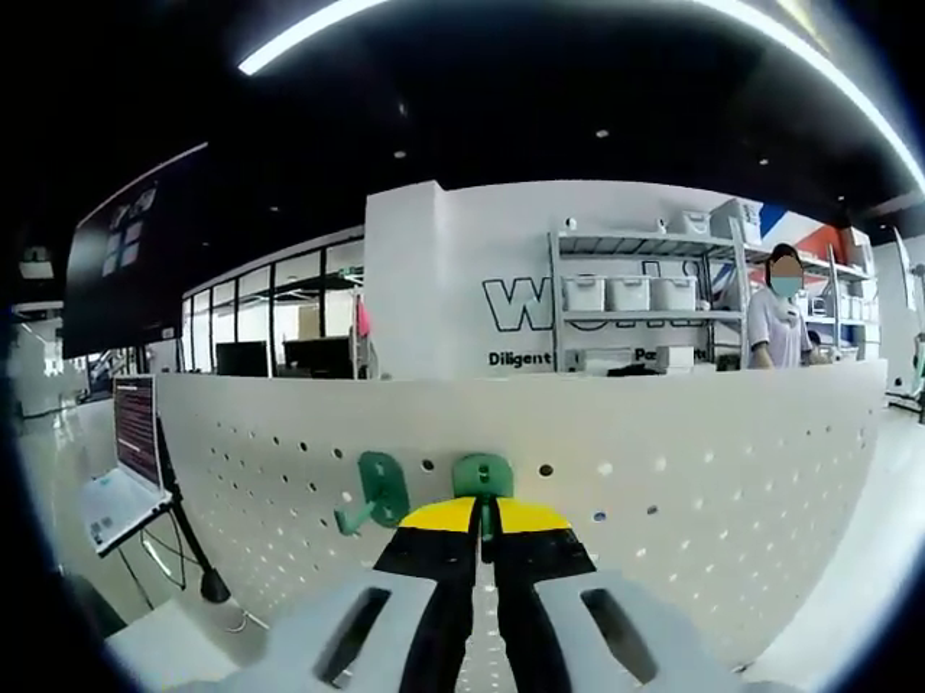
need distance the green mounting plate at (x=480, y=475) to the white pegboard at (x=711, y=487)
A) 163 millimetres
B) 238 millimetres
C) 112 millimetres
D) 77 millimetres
C
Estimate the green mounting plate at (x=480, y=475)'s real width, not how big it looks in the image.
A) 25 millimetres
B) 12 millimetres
A
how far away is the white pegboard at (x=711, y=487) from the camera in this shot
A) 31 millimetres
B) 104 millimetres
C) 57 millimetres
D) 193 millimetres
B
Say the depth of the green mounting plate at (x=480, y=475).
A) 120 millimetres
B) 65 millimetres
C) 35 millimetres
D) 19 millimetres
A
